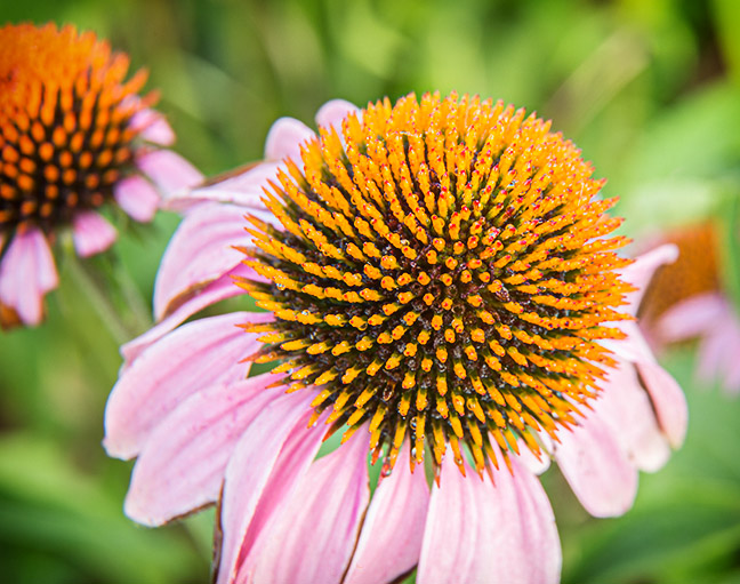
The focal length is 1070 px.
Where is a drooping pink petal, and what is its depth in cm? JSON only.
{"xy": [176, 376], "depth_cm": 9.2}
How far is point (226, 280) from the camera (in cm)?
9.6
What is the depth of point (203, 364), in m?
0.092
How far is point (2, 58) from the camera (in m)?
0.104
